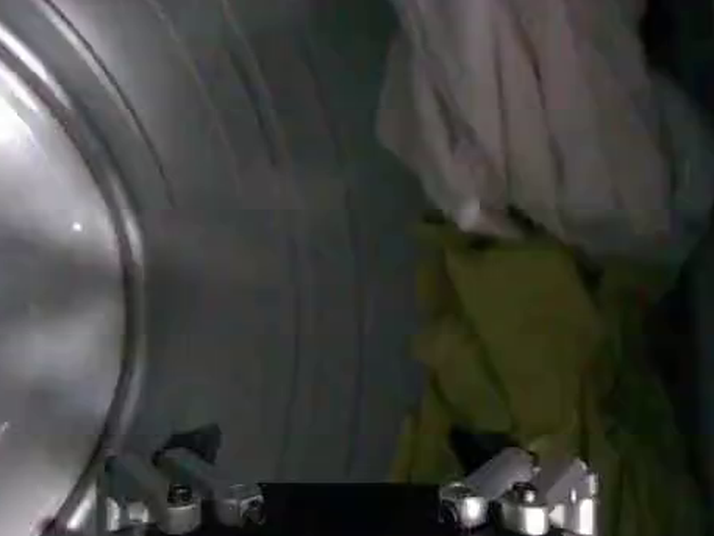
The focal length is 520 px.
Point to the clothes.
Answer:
[524,344]

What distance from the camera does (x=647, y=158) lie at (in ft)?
0.756

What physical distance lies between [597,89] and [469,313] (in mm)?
130

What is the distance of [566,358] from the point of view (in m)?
0.271

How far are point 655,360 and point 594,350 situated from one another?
36 millimetres

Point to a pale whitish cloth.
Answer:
[539,111]

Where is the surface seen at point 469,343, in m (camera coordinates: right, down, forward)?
(0.067, 0.045, 0.318)

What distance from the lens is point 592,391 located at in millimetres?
268

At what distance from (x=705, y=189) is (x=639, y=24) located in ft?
0.254

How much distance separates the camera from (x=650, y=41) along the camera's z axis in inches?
9.53

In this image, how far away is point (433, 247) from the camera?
1.086ft

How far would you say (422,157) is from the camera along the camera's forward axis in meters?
0.267

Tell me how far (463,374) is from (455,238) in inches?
3.25

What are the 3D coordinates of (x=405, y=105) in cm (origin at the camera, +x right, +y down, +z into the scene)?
(2.3, -8.1, 26.3)

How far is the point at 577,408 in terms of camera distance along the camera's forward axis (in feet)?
0.866

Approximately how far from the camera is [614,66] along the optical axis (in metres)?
0.231
